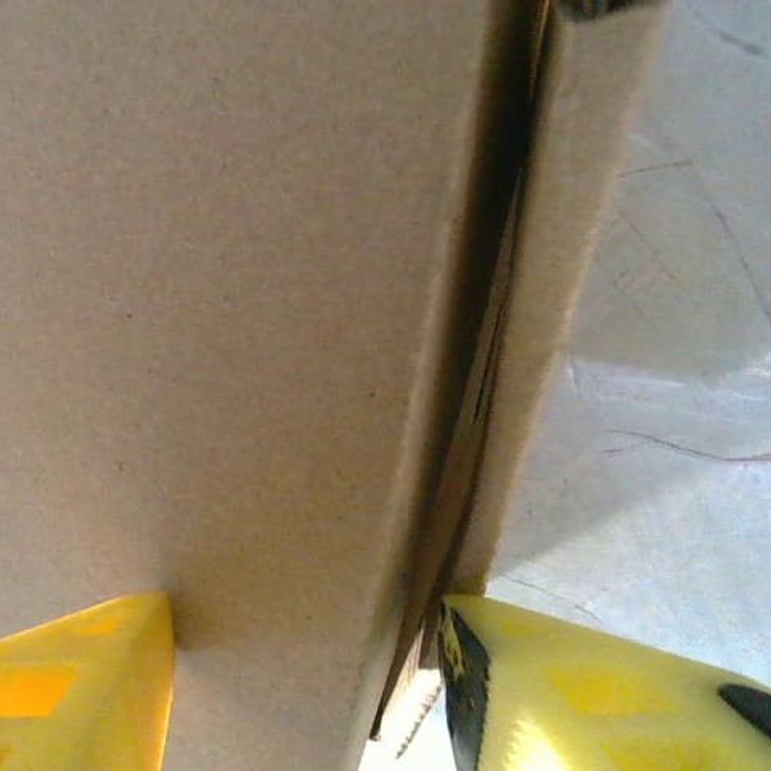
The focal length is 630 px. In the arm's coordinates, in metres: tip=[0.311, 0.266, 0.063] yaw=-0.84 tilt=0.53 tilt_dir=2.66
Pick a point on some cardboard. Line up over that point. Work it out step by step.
Cardboard: pixel (142, 289)
Spot straight below the gripper: (307, 625)
Gap right in the picture ≈ -0.020 m
Gap up in the picture ≈ 0.051 m
Picture right, in the arm's axes = (cos(yaw), sin(yaw)) = (cos(-0.84), sin(-0.84)) = (0.667, -0.745)
Picture up, in the arm's axes = (-sin(yaw), cos(yaw)) = (0.745, 0.667)
Move = gap right × picture right + gap up × picture up = -0.020 × (0.667, -0.745) + 0.051 × (0.745, 0.667) = (0.025, 0.049) m
Goal = tip + move = (0.311, 0.266) + (0.025, 0.049) = (0.336, 0.315) m
Length of the move = √(0.025² + 0.049²) = 0.055 m
Lined up already (within 0.02 m)? 0.055 ≥ 0.02, so no
